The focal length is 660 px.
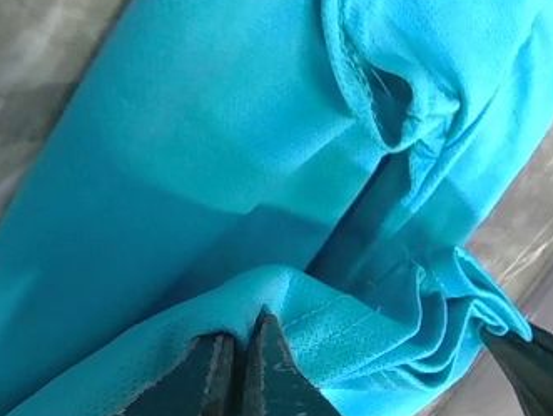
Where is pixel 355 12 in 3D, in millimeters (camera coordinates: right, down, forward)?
(19, -47, 159)

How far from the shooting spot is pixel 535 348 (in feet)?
0.845

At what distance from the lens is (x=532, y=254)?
435 millimetres

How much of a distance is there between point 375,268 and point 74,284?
104 millimetres

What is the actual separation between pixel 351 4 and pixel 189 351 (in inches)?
3.63

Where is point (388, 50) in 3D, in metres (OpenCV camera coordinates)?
(0.028, -0.039, 0.167)

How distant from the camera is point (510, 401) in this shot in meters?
0.492

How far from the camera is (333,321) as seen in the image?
0.181m

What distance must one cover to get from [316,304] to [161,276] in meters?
0.044

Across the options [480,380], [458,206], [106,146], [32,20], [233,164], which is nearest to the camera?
[32,20]

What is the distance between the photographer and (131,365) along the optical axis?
15.5 cm

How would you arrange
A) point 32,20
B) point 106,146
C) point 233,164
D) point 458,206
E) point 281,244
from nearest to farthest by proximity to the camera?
1. point 32,20
2. point 106,146
3. point 233,164
4. point 281,244
5. point 458,206

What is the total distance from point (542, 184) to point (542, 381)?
0.144m

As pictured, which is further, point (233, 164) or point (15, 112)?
point (233, 164)

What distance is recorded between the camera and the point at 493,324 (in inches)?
10.03

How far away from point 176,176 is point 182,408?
83 mm

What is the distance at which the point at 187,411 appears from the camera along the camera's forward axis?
3.37 inches

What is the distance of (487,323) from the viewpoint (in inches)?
10.03

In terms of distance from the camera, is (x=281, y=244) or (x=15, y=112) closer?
(x=15, y=112)

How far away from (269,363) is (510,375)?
0.651 feet

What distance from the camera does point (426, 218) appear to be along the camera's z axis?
0.237 metres

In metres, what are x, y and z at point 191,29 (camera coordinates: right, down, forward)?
(-0.018, -0.038, 0.143)

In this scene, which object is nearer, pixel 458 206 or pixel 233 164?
pixel 233 164
